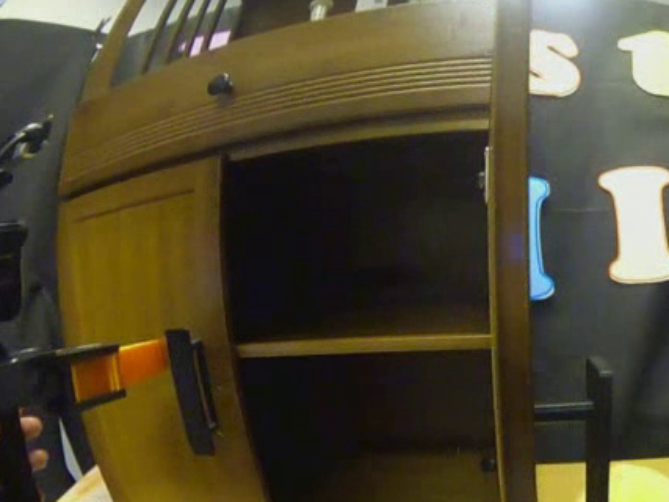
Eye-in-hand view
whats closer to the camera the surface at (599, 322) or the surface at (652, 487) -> The surface at (652, 487).
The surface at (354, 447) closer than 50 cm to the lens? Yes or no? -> No.
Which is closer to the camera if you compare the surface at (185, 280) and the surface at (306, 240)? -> The surface at (185, 280).
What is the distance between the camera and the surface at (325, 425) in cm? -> 85.9 cm.
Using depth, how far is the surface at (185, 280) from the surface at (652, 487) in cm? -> 63.1 cm.
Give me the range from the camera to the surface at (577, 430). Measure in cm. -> 92.6 cm.
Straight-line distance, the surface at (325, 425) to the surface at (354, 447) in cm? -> 7.1 cm.
